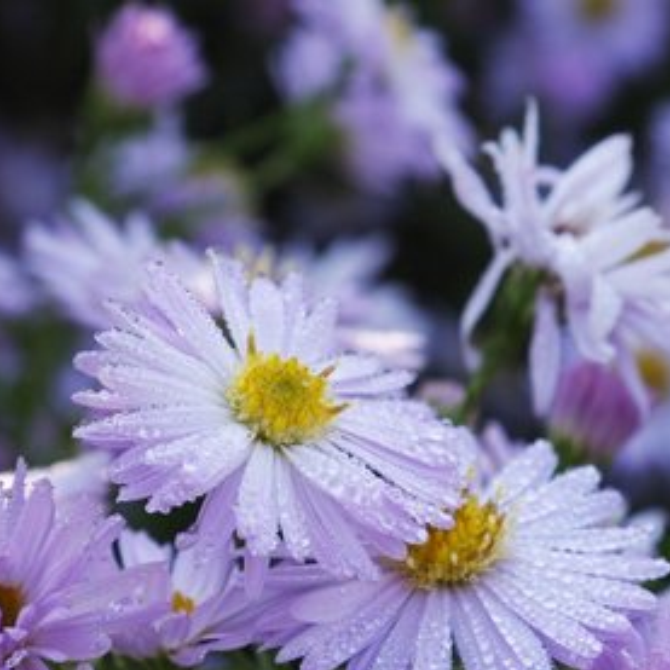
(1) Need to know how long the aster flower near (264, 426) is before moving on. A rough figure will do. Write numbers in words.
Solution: Three centimetres
